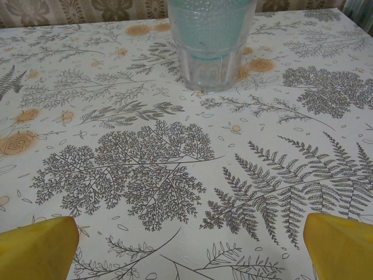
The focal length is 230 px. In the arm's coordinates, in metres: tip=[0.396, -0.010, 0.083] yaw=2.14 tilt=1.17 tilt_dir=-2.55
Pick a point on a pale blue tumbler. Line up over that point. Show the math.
Pale blue tumbler: pixel (211, 41)
Spot straight below the gripper: (194, 267)
Error right in the picture ~ 0.022 m
Error up in the picture ~ 0.169 m
Picture right, in the arm's axes = (cos(yaw), sin(yaw)) = (cos(2.14), sin(2.14)) = (-0.539, 0.842)
Picture up, in the arm's axes = (-sin(yaw), cos(yaw)) = (-0.842, -0.539)
Move = error right * picture right + error up * picture up = 0.022 * (-0.539, 0.842) + 0.169 * (-0.842, -0.539) = (-0.154, -0.073) m
New position = tip + move = (0.396, -0.010) + (-0.154, -0.073) = (0.242, -0.083) m
Distance to move = sqrt((-0.154)**2 + (-0.073)**2) = 0.170 m
Already lined up (within 0.02 m)? 0.170 >= 0.02, so no
